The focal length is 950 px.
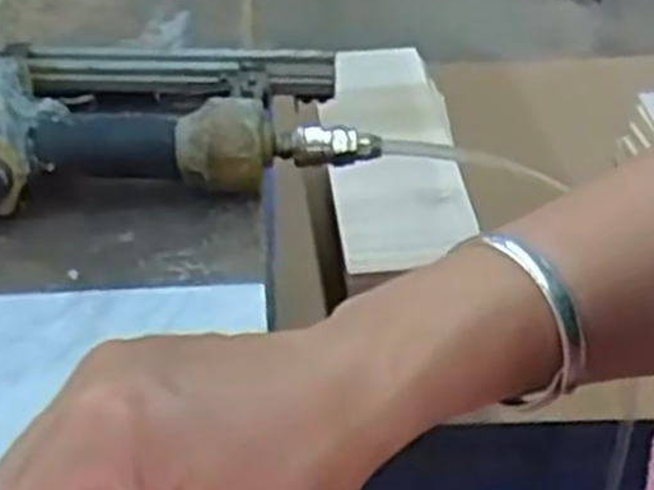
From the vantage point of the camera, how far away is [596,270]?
1.038ft

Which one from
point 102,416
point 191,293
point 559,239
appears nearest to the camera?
point 102,416

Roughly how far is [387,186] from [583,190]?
38.4 cm

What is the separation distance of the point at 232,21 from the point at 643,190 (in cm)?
41.2

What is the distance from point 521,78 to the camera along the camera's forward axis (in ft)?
3.52

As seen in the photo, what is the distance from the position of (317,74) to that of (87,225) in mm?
169

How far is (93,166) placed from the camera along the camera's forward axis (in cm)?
51.4

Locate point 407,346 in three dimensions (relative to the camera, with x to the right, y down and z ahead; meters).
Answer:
(0.024, 0.030, 0.285)

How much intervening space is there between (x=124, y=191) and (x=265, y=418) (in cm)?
28.1

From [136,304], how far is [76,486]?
20.4 cm

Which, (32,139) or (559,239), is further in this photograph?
(32,139)

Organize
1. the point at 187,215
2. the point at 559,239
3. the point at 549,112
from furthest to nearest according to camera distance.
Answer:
1. the point at 549,112
2. the point at 187,215
3. the point at 559,239

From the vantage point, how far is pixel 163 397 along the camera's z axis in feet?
0.88

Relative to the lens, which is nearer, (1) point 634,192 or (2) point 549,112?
(1) point 634,192

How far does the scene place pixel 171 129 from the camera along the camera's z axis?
51.0 centimetres

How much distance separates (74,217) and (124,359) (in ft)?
0.84

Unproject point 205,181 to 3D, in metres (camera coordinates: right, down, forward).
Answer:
(-0.066, -0.034, 0.513)

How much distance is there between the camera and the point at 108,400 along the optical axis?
0.854 ft

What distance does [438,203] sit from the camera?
0.72m

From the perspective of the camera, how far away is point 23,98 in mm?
514

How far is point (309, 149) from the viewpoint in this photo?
0.51 meters

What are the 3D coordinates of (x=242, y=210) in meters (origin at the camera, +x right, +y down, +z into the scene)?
(-0.047, -0.019, 0.524)

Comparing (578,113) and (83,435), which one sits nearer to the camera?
(83,435)
